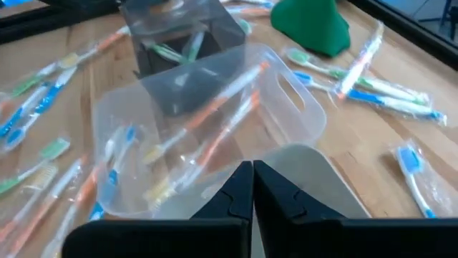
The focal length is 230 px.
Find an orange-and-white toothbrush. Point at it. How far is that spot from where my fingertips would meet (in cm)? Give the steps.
Where the fingertips would meet: at (255, 168), depth ≈ 10.9 cm
Orange-and-white toothbrush: at (250, 74), depth ≈ 26.9 cm
Forward = object depth - fingertip depth = 26.9 - 10.9 = 16.0 cm
Right of the fingertips ≈ 1.0 cm
Down from the fingertips ≈ -8.1 cm
Total distance = √(forward² + right² + down²) = √(16.0² + 1.0² + (-8.1)²) = 18.0 cm
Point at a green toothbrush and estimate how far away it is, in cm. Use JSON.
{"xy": [58, 146], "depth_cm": 30.1}
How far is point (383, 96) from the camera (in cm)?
29.4
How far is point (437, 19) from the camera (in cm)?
175.3
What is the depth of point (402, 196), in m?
0.23
